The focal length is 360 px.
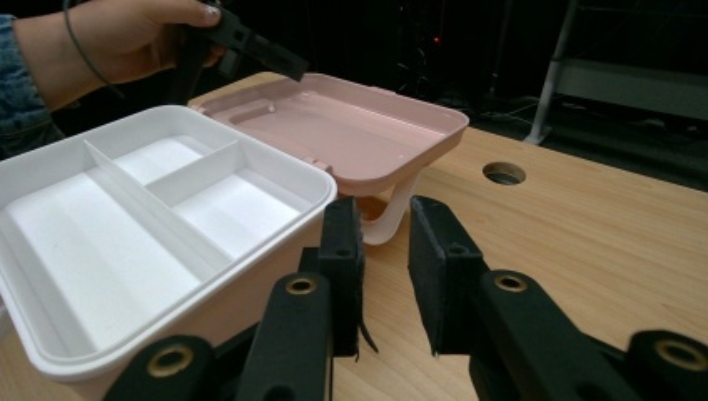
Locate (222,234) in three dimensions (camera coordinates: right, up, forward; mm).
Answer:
(-79, -21, 220)

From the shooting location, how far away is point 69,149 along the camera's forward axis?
0.904 feet

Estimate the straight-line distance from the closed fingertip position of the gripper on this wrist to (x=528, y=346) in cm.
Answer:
6.4

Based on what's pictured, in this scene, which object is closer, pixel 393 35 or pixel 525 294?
pixel 525 294

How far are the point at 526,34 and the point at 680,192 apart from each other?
5.890 feet

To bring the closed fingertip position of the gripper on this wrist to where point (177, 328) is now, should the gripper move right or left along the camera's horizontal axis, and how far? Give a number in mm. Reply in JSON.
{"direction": "left", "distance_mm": 84}

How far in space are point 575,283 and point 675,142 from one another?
6.241ft

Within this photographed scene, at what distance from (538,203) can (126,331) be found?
0.383 m

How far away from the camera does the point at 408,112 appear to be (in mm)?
363

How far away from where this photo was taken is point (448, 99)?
207.5 centimetres

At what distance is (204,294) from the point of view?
0.157 m

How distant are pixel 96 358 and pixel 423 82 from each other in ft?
6.868

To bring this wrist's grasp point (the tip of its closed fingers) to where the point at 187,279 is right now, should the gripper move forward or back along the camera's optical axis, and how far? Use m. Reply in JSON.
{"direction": "forward", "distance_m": 0.083}

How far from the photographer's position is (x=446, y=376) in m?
0.252

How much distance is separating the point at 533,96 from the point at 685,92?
76.6 cm

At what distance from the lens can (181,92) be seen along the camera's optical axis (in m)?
0.378

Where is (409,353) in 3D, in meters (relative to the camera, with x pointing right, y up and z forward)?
(0.042, -0.113, 0.267)

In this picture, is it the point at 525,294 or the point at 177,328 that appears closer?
the point at 525,294

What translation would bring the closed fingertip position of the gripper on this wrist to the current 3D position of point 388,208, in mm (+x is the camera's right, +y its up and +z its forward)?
(19, 0, 182)

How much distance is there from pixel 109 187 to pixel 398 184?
0.217 m

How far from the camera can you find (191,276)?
0.197 m

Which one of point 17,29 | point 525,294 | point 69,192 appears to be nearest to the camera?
point 525,294

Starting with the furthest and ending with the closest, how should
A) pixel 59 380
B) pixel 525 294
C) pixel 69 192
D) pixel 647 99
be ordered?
pixel 647 99, pixel 69 192, pixel 59 380, pixel 525 294

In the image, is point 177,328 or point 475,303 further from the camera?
point 177,328

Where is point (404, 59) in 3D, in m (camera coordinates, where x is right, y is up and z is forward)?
(0.271, 0.740, 1.904)

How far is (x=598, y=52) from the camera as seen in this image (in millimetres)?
1551

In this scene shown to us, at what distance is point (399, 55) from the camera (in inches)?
73.67
